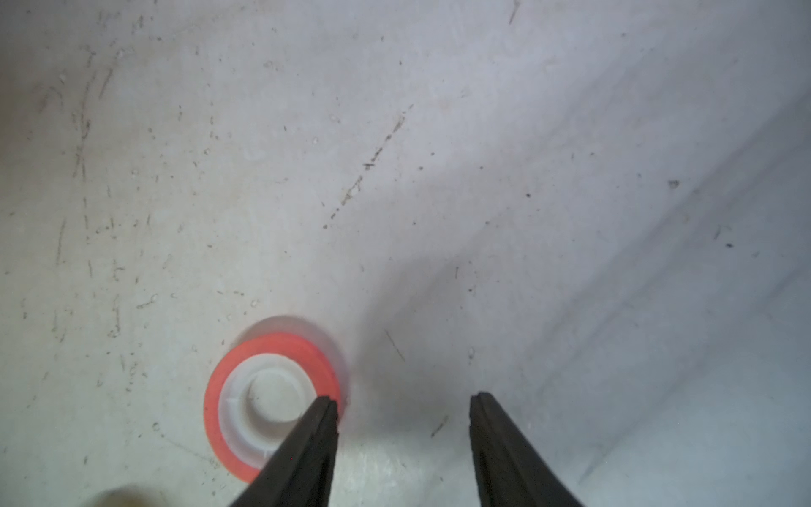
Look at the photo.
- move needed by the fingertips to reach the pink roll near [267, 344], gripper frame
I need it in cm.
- 5.2cm left, 0.8cm up and 1.9cm forward
